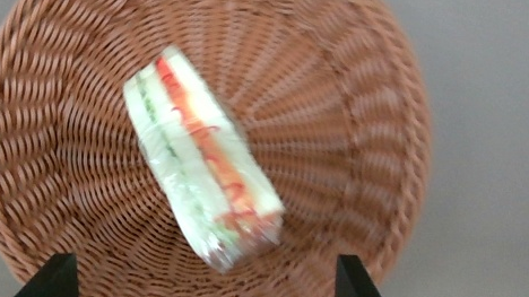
From the camera's view, does the basket near [330, 70] sit to the right or to the left of the sandwich?
=> right
Toward the sandwich in the image: is the basket near [330, 70] moved up or down?
=> down
Estimate the width of the sandwich: is it below 0.1 meters? (Y/N)
=> Y
